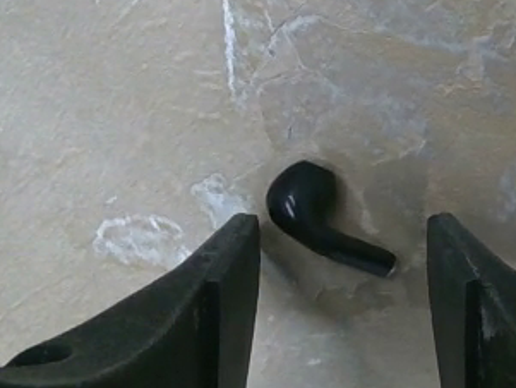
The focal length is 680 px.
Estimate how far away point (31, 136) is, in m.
0.16
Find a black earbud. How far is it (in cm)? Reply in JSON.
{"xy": [323, 218], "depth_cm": 15.2}
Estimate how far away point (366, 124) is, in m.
0.15
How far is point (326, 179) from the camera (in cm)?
15.0
